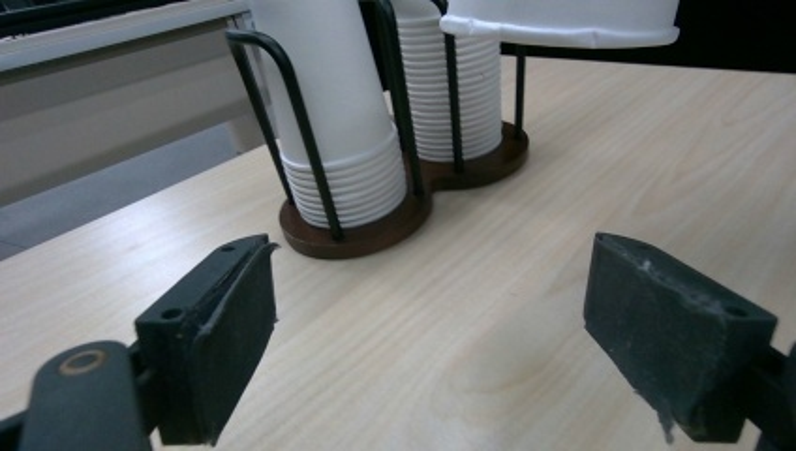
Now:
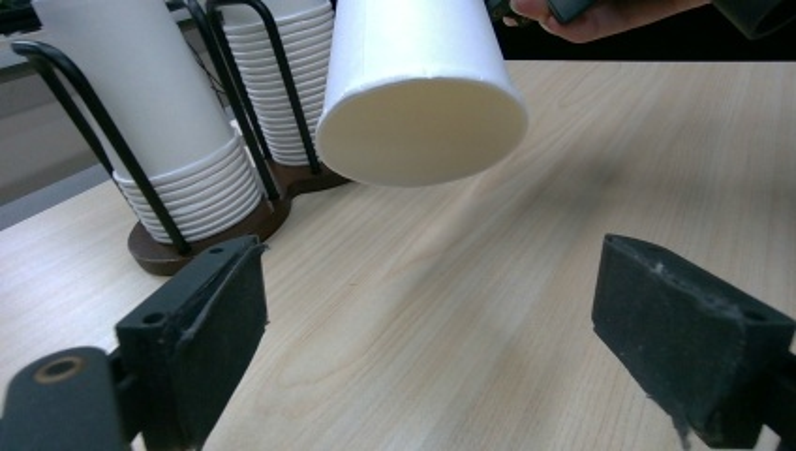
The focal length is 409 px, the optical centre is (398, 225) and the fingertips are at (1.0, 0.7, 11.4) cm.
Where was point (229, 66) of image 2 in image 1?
[394, 60]
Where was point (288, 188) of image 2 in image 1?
[431, 185]
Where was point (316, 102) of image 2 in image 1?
[471, 100]
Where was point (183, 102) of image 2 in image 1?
[360, 95]
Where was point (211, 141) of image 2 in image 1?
[374, 136]
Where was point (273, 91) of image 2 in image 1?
[430, 86]
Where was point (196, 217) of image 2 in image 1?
[353, 205]
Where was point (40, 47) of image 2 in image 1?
[257, 36]
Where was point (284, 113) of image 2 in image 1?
[435, 109]
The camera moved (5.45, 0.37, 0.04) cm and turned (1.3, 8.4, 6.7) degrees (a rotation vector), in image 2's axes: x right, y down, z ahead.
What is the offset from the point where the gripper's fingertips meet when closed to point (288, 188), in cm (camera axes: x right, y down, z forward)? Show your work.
In image 1: (431, 185)
Lens distortion: small
With the camera's turn undone = (431, 185) rotated by (-1.3, -8.4, -6.7) degrees = (367, 194)
Parallax in x = 367 - 288 = 79 px
Pixels from centre = 367 - 398 = -31 px
Depth = (focal length × move right - pixels from centre × move ahead) / parallax = (409 × 5.45 - (-31) × 0.04) / 79 = (2229.05 - (-1.24)) / 79 = 2230.29 / 79 = 28.2 cm
Right of the camera = (x - centre x) × depth / focal length = (288 - 398) × 28.2 / 409 = -7.6 cm
Down from the camera = (y - centre y) × depth / focal length = (188 - 225) × 28.2 / 409 = -2.6 cm
From the fingertips = (right, down, depth) - fingertips = (-7.6, -2.6, 28.2) - (1.0, 0.7, 11.4) = (-8.6, -3.3, 16.8) cm
Would closing now pinch that exact spot? no
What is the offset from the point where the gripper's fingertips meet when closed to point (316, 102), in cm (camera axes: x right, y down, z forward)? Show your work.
In image 1: (471, 100)
Lens distortion: small
With the camera's turn undone = (471, 100) rotated by (-1.3, -8.4, -6.7) degrees = (396, 108)
Parallax in x = 396 - 316 = 80 px
Pixels from centre = 396 - 398 = -2 px
Depth = (focal length × move right - pixels from centre × move ahead) / parallax = (409 × 5.45 - (-2) × 0.04) / 80 = (2229.05 - (-0.08)) / 80 = 2229.13 / 80 = 27.9 cm
Right of the camera = (x - centre x) × depth / focal length = (316 - 398) × 27.9 / 409 = -5.6 cm
Down from the camera = (y - centre y) × depth / focal length = (102 - 225) × 27.9 / 409 = -8.4 cm
From the fingertips = (right, down, depth) - fingertips = (-5.6, -8.4, 27.9) - (1.0, 0.7, 11.4) = (-6.6, -9.1, 16.5) cm
Would closing now pinch that exact spot? no
